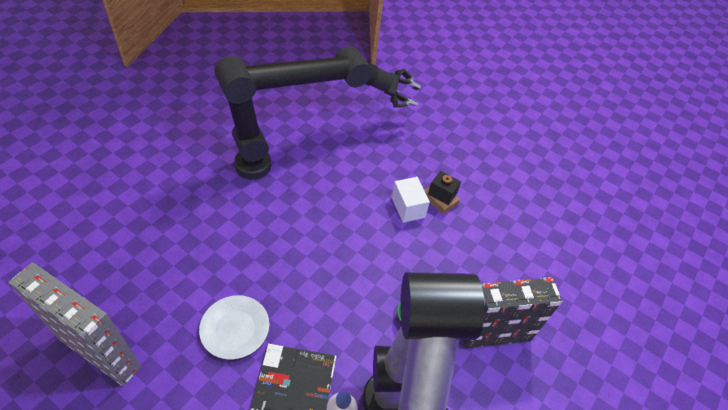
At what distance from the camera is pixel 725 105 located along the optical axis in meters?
1.956

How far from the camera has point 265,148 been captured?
1.488 meters

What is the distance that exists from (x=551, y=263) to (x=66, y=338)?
120.1 centimetres

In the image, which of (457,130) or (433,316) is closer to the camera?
(433,316)

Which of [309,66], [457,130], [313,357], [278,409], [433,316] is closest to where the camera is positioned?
[433,316]

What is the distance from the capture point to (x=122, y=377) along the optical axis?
114.8cm

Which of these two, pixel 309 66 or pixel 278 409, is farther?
pixel 309 66

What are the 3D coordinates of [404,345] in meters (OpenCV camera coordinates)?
(0.062, 0.216, 0.821)

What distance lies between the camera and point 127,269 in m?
1.345

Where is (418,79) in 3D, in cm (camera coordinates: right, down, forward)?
(19.3, -44.9, 190.4)

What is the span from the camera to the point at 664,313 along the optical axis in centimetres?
139.4

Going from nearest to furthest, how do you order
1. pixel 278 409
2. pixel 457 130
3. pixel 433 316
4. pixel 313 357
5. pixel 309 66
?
pixel 433 316 < pixel 278 409 < pixel 313 357 < pixel 309 66 < pixel 457 130

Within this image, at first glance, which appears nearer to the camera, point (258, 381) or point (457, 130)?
point (258, 381)

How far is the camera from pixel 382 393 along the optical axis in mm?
1095

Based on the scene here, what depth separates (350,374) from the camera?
1.227 m

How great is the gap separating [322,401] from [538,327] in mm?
525

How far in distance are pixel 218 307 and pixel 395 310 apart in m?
0.433

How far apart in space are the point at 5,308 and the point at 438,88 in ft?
4.702

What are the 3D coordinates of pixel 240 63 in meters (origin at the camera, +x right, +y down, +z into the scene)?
(-0.305, -0.347, 1.309)

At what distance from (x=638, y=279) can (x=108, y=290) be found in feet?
4.539

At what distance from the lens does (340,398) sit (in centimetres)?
101.9

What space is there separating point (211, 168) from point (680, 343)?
134.9 cm

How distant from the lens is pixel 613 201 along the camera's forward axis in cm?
162.1
